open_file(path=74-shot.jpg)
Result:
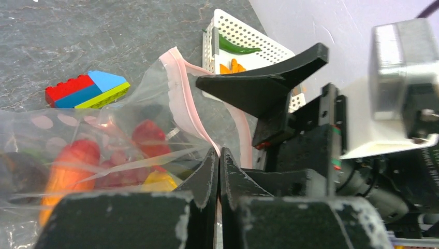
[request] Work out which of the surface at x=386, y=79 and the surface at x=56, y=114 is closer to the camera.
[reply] the surface at x=386, y=79
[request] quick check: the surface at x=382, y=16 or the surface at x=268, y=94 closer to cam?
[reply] the surface at x=268, y=94
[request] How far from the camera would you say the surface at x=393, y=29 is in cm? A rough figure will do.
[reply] 11 cm
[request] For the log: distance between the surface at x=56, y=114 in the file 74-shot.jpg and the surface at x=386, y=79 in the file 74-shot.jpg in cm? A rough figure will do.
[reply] 39 cm
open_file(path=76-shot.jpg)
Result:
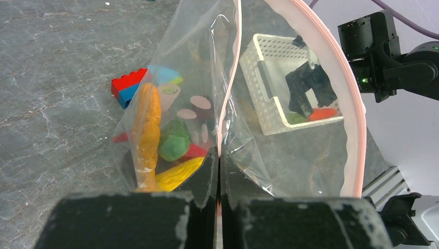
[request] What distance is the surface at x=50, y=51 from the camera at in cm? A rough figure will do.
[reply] 35 cm
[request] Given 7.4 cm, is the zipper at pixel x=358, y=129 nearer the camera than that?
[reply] no
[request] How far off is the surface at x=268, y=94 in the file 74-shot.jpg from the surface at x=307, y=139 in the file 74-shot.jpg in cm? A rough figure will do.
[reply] 7 cm
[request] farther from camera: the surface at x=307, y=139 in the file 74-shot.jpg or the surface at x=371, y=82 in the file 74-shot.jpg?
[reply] the surface at x=307, y=139 in the file 74-shot.jpg
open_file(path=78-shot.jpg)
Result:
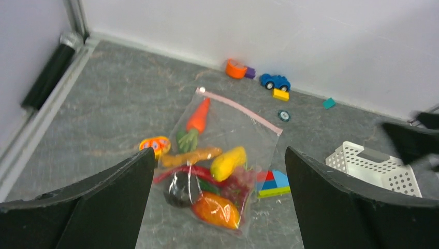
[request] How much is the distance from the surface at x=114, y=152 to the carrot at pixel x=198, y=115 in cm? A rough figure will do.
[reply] 20 cm
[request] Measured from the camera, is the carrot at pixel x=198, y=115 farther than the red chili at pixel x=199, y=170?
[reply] yes
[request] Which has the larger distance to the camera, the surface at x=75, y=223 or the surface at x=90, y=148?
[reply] the surface at x=90, y=148
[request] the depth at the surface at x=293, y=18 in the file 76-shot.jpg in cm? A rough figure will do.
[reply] 13 cm
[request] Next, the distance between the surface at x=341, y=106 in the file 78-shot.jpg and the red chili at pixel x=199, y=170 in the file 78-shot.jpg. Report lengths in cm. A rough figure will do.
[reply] 58 cm
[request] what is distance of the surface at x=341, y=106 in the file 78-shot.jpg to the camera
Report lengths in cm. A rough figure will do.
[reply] 76 cm
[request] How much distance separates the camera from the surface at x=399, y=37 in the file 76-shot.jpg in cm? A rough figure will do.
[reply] 61 cm
